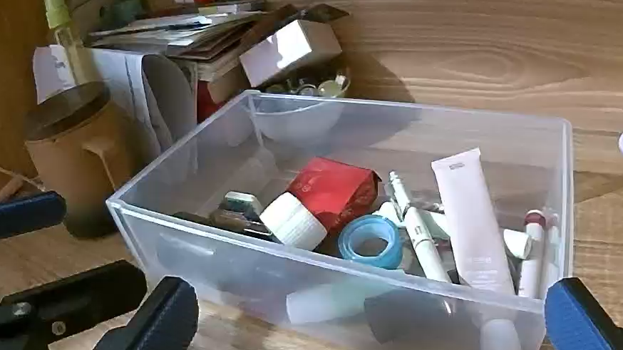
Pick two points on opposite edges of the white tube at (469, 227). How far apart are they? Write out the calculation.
Physical size ≈ 2.9 cm
Edge pixels: (450, 232), (497, 221)
Size in pixels = √((497 - 450)² + (232 - 221)²) = 48 px
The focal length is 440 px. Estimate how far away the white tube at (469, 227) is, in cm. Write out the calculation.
Depth = focal length × physical size / size in pixels = 440 × 2.9 / 48 = 26.6 cm
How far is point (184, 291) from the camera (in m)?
0.103
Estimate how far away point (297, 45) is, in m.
0.373
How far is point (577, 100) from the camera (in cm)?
38.3
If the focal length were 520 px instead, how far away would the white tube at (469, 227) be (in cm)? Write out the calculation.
Depth = focal length × physical size / size in pixels = 520 × 2.9 / 48 = 31.4 cm
